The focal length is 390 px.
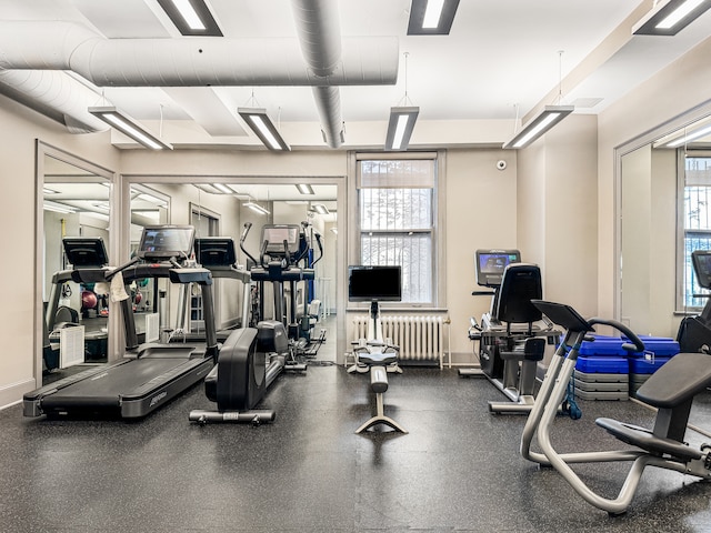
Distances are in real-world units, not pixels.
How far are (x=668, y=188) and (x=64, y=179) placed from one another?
22.6ft

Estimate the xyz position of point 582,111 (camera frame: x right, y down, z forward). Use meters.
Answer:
(2.78, -1.89, 4.82)

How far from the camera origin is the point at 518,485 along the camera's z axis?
8.27 ft

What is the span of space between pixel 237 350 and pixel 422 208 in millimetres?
3654

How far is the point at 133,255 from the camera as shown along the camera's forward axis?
5074 millimetres

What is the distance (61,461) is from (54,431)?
0.72m

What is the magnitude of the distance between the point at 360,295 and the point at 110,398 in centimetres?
291

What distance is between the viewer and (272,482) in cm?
255

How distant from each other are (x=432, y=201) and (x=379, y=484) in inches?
171

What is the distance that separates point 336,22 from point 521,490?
316 cm

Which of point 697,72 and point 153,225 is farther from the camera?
point 153,225

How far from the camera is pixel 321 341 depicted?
6508 mm

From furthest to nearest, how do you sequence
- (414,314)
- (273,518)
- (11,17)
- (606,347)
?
1. (414,314)
2. (606,347)
3. (11,17)
4. (273,518)

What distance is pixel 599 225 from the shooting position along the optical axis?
491 centimetres

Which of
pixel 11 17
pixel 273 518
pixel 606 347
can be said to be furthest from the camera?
pixel 606 347

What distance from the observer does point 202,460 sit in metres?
2.85

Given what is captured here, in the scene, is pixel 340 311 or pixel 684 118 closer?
pixel 684 118

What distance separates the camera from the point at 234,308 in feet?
21.2

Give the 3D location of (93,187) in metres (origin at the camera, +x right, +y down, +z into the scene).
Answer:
(-3.58, -1.09, 5.41)

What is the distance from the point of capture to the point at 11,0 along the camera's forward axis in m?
3.12

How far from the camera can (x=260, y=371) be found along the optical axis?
3.90 m

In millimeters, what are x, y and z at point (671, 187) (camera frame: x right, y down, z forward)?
(3202, -805, 4000)

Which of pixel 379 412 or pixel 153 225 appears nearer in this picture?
pixel 379 412
